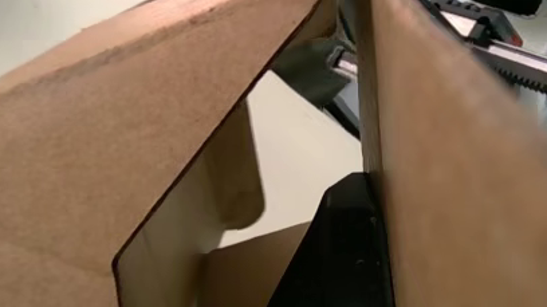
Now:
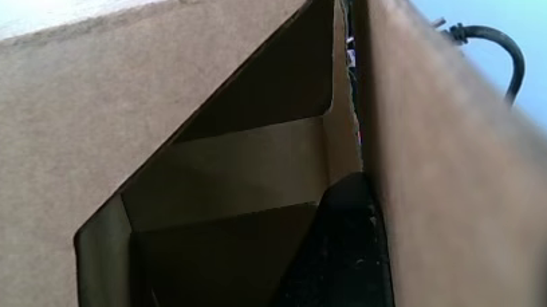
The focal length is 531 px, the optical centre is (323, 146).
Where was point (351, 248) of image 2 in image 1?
on the gripper
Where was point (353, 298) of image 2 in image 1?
on the gripper
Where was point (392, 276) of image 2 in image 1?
on the gripper
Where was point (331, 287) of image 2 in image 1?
on the gripper
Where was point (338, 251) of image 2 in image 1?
on the gripper
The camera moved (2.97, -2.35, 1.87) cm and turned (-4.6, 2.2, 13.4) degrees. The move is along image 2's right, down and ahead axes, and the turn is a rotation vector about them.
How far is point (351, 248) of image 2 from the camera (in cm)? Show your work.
In image 1: it moves with the camera, so can't triangulate
Estimated depth: about 6.8 cm
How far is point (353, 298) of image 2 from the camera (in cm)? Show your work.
In image 1: it moves with the camera, so can't triangulate
Estimated depth: about 6.2 cm
